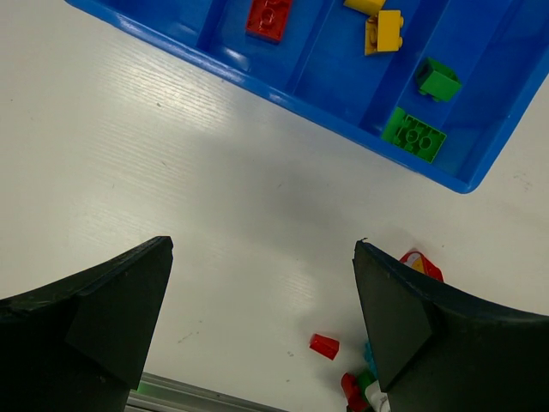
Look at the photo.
If the gripper swept sideways toward the green brick @ (437,81), which of its sides, left or right, would the gripper reach first, as seen from the camera? left
If the green brick @ (437,81) were moved across to the opposite side of the gripper, which way would it go in the image, left or right? left
